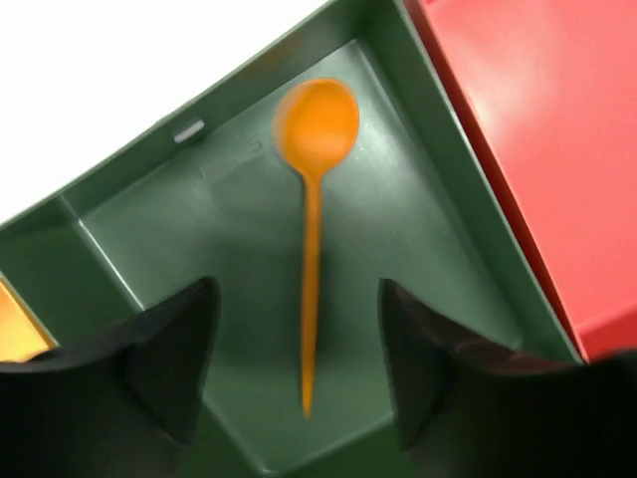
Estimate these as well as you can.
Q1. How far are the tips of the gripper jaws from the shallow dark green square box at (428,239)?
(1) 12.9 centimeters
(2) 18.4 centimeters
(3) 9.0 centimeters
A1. (3)

